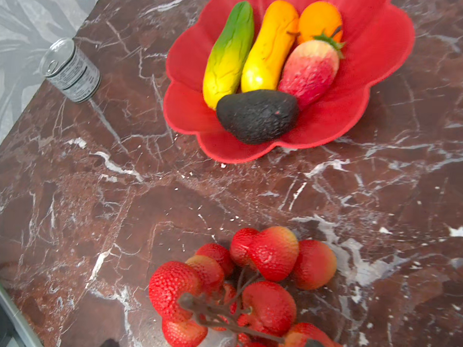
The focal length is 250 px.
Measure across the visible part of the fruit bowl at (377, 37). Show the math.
Actual size ≈ 23.8 cm
Edge pixels: (167, 72), (392, 72)
Apparent size = 392 - 167 = 225 px
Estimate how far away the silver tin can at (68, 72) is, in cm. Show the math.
Actual size ≈ 6.9 cm
Edge pixels: (55, 86), (85, 56)
Apparent size = √((85 - 55)² + (86 - 56)²) = 42 px
Distance from the camera = focal length · actual size / apparent size = 250 · 6.9 / 42 = 41.1 cm
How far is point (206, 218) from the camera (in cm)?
28.8
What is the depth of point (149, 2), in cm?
48.2
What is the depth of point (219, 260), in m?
0.23
